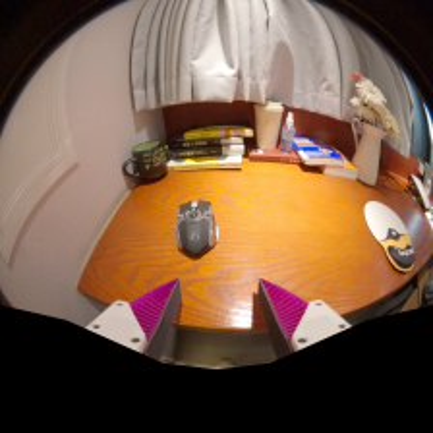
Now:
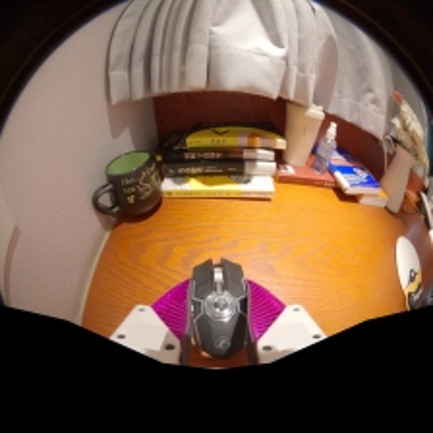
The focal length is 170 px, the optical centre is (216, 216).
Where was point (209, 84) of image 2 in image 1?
[193, 98]
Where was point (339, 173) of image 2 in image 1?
[302, 151]
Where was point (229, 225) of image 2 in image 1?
[208, 182]
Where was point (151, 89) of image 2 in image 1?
[160, 102]
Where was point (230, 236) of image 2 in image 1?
[208, 187]
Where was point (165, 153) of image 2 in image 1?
[170, 144]
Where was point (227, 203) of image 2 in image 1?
[209, 172]
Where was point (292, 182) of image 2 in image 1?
[262, 160]
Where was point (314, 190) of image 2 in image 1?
[279, 165]
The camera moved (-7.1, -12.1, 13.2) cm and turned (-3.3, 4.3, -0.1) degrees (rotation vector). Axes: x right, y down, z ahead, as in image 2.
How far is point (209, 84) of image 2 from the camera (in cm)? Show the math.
In image 1: (193, 98)
Lens distortion: too large to triangulate
Estimated depth ≈ 18.2 cm
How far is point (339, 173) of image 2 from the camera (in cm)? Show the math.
In image 1: (302, 151)
Lens distortion: too large to triangulate
Estimated depth ≈ 32.5 cm
